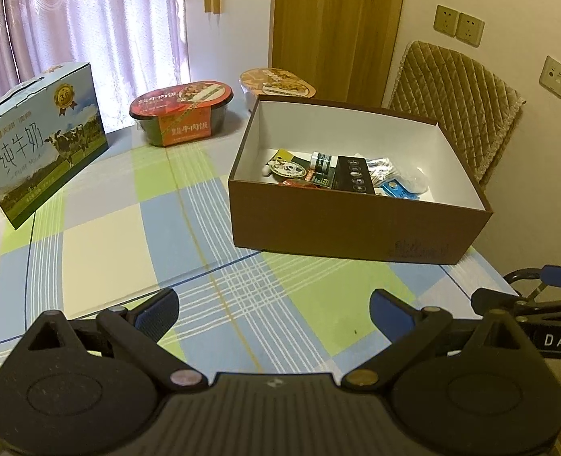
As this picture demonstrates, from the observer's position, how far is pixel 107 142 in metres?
0.574

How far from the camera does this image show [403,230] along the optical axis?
35.8 cm

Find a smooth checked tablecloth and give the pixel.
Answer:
(127, 245)

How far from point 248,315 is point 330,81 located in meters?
0.775

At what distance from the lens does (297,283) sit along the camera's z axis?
0.384 metres

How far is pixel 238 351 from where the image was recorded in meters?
0.316

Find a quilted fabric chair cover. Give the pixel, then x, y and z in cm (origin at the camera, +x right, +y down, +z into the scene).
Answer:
(453, 96), at (51.5, -38.6, 72.1)

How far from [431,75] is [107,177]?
3.004ft

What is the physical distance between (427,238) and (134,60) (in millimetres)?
1392

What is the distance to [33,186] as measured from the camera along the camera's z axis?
0.404 m

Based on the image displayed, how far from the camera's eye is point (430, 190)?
0.521m

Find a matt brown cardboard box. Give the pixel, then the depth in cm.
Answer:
(345, 229), 36.5 cm

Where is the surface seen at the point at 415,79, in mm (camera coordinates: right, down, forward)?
(433, -469, 807)

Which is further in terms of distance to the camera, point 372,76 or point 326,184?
point 372,76

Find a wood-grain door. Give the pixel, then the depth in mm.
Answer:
(337, 31), 725 mm

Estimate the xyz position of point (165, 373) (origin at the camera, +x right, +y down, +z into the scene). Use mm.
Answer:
(-27, 34, 61)

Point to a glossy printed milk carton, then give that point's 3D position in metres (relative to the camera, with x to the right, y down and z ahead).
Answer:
[35, 152], at (-0.427, -0.128, 0.381)

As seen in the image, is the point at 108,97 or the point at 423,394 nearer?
the point at 423,394

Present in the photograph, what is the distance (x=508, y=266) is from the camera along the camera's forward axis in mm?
804

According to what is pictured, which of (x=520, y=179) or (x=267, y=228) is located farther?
(x=520, y=179)

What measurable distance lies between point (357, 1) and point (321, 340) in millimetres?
881

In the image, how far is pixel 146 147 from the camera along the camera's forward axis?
0.564m
